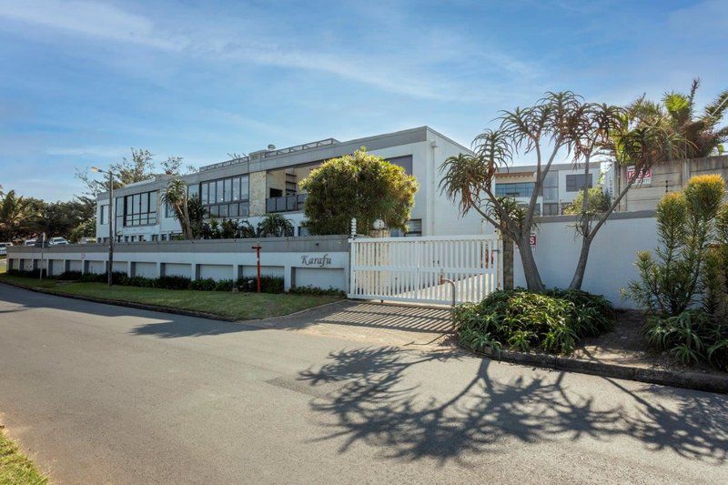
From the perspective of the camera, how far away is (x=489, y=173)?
9938 mm

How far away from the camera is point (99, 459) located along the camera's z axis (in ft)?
11.5

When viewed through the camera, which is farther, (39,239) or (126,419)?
(39,239)

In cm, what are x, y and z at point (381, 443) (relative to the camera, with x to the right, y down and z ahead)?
(15, 175, 372)

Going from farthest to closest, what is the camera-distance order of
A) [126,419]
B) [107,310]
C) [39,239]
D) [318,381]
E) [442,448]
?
[39,239] → [107,310] → [318,381] → [126,419] → [442,448]

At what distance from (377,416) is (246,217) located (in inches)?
945

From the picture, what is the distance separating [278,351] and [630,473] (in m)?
5.32

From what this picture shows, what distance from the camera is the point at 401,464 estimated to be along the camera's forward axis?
3344mm

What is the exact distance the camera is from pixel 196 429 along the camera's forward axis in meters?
4.02

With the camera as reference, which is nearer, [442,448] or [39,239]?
[442,448]

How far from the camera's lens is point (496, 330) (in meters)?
7.34

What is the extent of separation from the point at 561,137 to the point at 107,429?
954 centimetres

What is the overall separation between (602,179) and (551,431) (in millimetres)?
27139

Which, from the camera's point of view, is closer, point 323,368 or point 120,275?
point 323,368

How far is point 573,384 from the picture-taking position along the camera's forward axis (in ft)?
17.7

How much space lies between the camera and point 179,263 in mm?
21141

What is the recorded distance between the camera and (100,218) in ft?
132

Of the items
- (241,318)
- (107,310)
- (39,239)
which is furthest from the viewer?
(39,239)

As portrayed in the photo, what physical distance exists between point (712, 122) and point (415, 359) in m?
12.7

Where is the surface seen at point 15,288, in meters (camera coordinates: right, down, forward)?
(-18.96, 2.53, 23.31)

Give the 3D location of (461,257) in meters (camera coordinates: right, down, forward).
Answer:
(2.49, 0.37, 10.89)

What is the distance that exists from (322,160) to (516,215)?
15.1 meters

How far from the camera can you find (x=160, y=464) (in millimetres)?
3391
